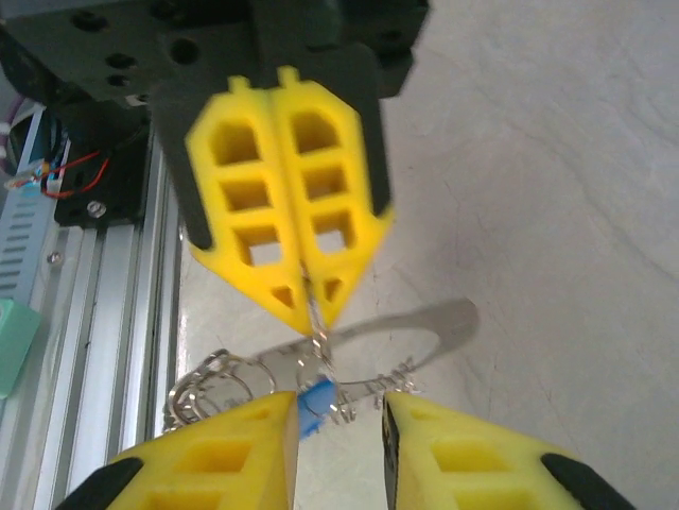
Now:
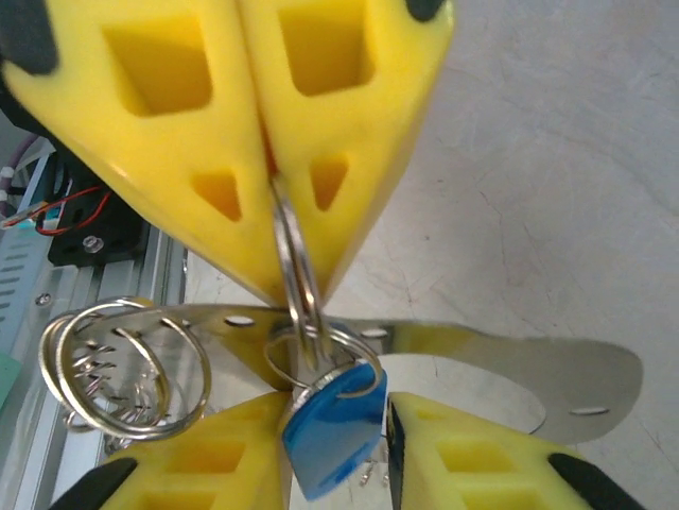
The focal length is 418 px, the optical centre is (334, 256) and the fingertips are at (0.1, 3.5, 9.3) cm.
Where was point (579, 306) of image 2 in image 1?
[510, 289]
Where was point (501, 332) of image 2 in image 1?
[445, 305]
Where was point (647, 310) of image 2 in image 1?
[563, 295]
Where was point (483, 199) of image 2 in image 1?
[446, 188]
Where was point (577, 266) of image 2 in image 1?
[514, 254]
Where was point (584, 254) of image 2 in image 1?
[521, 244]
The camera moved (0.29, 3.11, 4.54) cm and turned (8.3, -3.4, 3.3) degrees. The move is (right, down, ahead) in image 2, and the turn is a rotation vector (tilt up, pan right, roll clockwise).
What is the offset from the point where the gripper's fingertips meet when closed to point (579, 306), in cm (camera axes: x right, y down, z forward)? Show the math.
Match in image 1: (510, 289)
Lens distortion: small
Without the rotation = (510, 289) rotated by (-8.3, 3.4, -3.3) degrees = (548, 341)
Disparity in y = 341 - 306 = 35 px
Pixels from centre = 341 - 256 = 85 px
Depth = (focal length * move down - pixels from centre * move ahead) / disparity = (418 * 3.11 - 85 * 4.54) / 35 = (1299.98 - 385.9) / 35 = 914.08 / 35 = 26.1 cm
Right of the camera: about 15.5 cm
Down from the camera: about 3.2 cm
Offset = (right, down, depth) - fingertips = (15.5, 3.2, 26.1) - (0.1, 3.5, 9.3) = (15.4, -0.3, 16.8) cm
Between the fingers? no
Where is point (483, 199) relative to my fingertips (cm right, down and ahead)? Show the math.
Match in image 1: (446, 188)
Lens distortion: small
Without the rotation = (446, 188) rotated by (-8.3, 3.4, -3.3) degrees = (469, 241)
Disparity in y = 241 - 199 = 42 px
Pixels from centre = 241 - 256 = -15 px
Depth = (focal length * move down - pixels from centre * move ahead) / disparity = (418 * 3.11 - (-15) * 4.54) / 42 = (1299.98 - (-68.1)) / 42 = 1368.08 / 42 = 32.6 cm
Right of the camera = (x - centre x) * depth / focal length = (483 - 334) * 32.6 / 418 = 11.6 cm
Down from the camera = (y - centre y) * depth / focal length = (199 - 256) * 32.6 / 418 = -4.4 cm
Offset = (right, down, depth) - fingertips = (11.6, -4.4, 32.6) - (0.1, 3.5, 9.3) = (11.5, -7.9, 23.3) cm
Between the fingers? no
